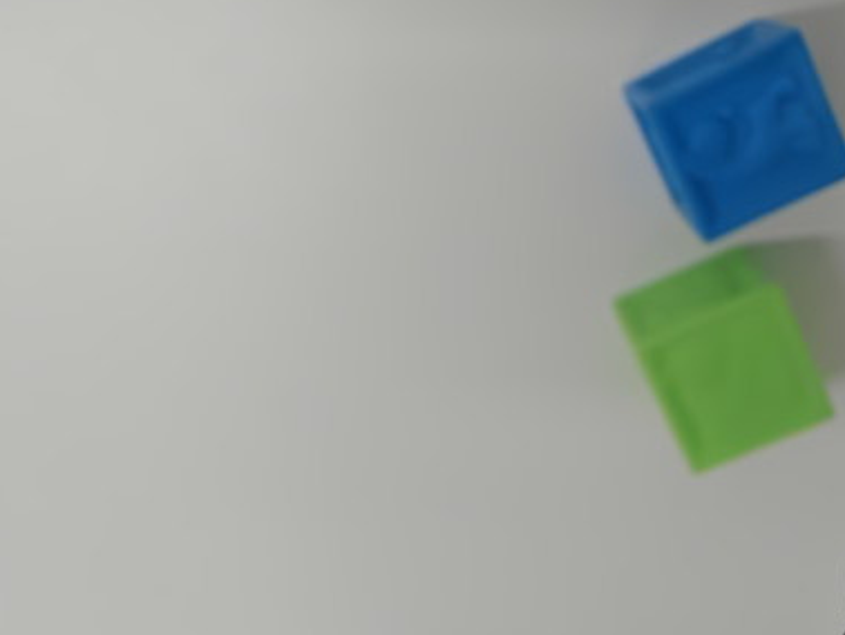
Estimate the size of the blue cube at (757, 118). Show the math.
Actual span ≈ 5.6 cm
Edge pixels: (660, 164), (820, 89)
Span in pixels = √((820 - 660)² + (164 - 89)²) = 177 px
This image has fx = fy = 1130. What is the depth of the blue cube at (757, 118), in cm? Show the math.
Depth = focal length · actual span / span in pixels = 1130 · 5.6 / 177 = 35.8 cm
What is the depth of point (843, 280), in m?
0.44
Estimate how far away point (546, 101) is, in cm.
42.6
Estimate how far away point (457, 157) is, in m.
0.43
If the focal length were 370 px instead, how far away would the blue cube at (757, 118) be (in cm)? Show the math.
Depth = focal length · actual span / span in pixels = 370 · 5.6 / 177 = 11.7 cm
